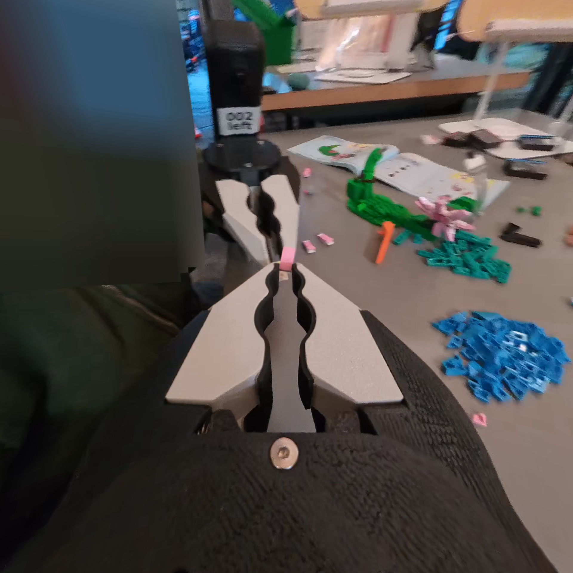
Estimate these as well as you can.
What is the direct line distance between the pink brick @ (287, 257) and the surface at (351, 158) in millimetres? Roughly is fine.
401
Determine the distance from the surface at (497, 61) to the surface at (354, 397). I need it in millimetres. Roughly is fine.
743
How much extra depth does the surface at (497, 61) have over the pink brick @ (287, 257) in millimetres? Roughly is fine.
325
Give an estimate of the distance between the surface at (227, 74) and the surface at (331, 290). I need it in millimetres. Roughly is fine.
190
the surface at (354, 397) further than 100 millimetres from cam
No.
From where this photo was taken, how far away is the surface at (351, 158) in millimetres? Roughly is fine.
457
